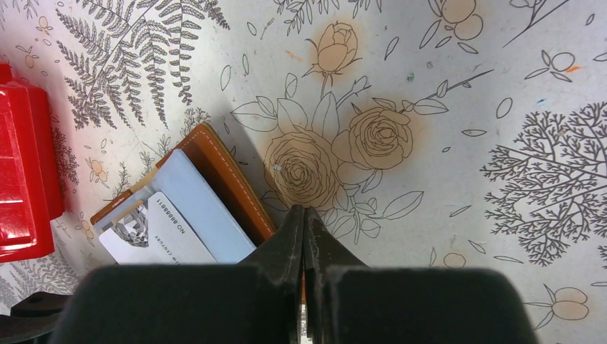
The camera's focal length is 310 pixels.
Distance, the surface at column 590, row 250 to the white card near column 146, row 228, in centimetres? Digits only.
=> 20.1
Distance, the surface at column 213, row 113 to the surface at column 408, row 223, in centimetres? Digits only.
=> 10.7
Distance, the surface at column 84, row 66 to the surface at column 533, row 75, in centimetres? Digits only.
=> 22.5
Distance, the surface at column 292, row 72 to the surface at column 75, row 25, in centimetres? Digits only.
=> 13.9
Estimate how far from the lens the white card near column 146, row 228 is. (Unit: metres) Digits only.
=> 0.172
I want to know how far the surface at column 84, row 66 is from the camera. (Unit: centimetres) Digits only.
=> 18.3
